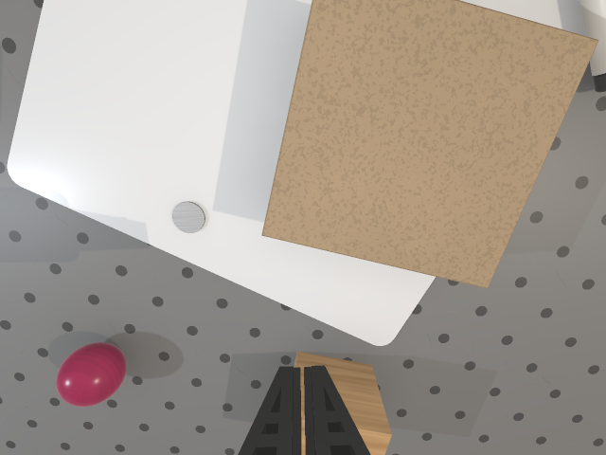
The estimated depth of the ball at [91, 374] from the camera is 18.7cm.
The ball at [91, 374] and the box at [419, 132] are 23.1cm apart.
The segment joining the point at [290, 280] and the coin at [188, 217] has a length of 7.6cm.
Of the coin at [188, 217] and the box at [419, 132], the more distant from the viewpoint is the coin.
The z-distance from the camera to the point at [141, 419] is 23.7cm.
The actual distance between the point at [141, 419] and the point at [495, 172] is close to 29.3cm.
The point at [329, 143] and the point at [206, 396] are 20.8cm apart.
